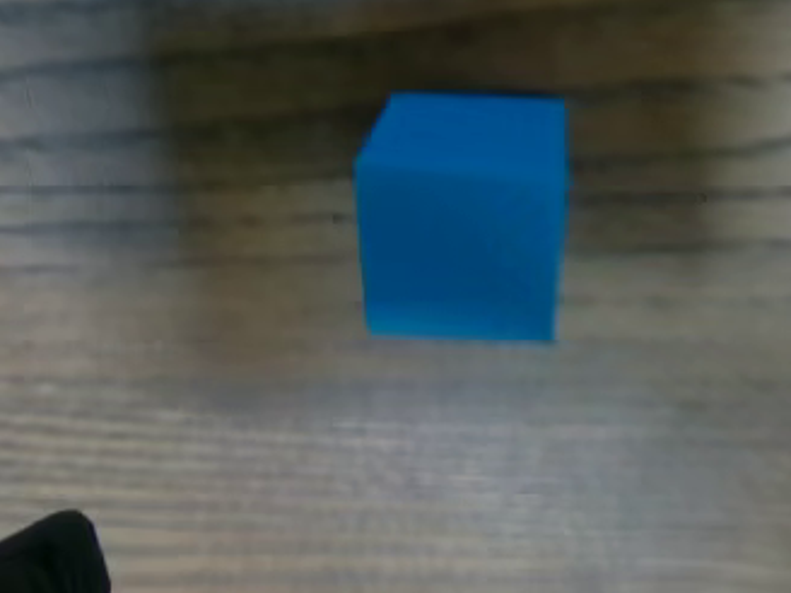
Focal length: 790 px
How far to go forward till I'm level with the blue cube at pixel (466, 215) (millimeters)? 18 mm more.
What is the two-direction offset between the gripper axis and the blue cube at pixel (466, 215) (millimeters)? It's 3 mm to the left and 39 mm up in the gripper's frame.
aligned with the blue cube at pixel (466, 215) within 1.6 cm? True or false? false
